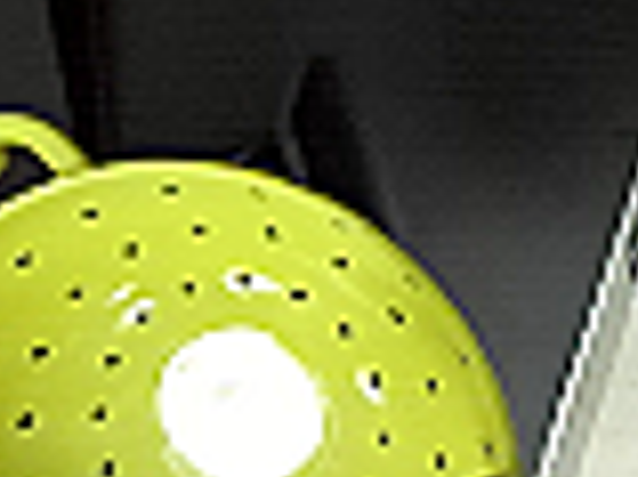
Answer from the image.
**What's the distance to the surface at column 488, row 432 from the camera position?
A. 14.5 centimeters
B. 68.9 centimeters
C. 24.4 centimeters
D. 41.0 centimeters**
A. 14.5 centimeters

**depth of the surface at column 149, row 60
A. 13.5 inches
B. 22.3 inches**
B. 22.3 inches

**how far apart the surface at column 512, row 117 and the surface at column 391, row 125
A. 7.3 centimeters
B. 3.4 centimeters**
A. 7.3 centimeters

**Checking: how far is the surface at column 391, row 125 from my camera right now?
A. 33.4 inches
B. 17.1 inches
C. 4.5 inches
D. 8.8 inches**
B. 17.1 inches

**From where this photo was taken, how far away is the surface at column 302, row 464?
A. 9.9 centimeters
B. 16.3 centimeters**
B. 16.3 centimeters

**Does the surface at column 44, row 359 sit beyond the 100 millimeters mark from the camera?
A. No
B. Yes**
B. Yes

